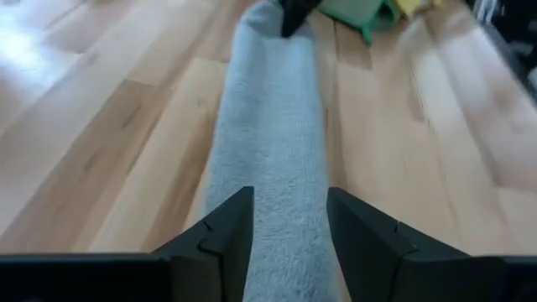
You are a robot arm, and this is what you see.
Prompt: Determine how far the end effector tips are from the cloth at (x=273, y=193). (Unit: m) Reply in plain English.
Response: The cloth at (x=273, y=193) sits 0.065m from the gripper's fingertips.

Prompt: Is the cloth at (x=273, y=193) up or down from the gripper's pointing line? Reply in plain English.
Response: In the gripper's frame, the vertical direction toward the cloth at (x=273, y=193) is down.

